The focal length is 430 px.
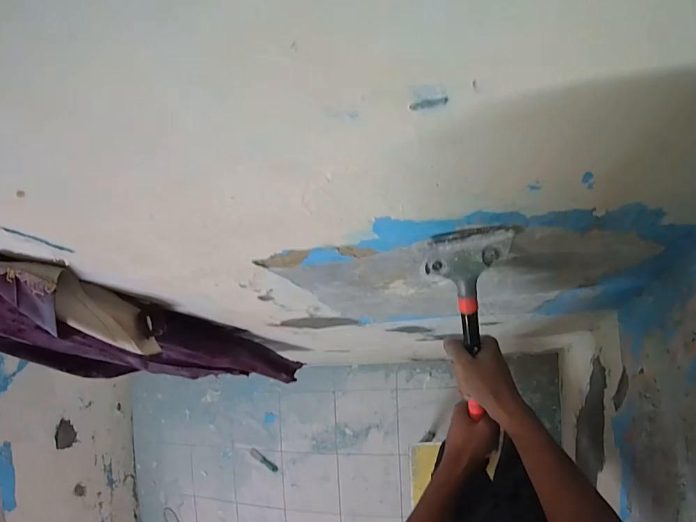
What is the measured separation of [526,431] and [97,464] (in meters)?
2.477

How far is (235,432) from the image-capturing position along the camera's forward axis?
2068 millimetres

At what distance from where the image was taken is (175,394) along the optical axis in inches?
90.71

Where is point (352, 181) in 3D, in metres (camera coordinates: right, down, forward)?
(0.003, -0.064, 0.340)

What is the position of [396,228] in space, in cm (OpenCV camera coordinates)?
(4.9, -3.3, 43.4)

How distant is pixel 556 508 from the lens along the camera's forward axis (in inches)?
14.18

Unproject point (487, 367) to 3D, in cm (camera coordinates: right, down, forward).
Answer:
(15.5, 11.8, 45.1)

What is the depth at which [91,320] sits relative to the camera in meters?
0.577

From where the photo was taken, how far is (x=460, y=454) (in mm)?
473

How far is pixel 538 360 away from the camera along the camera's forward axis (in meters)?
1.711

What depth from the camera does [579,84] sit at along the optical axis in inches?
8.78

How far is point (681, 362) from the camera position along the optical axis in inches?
18.42

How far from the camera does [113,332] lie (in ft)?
2.013

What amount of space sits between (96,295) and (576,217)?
67.5 centimetres
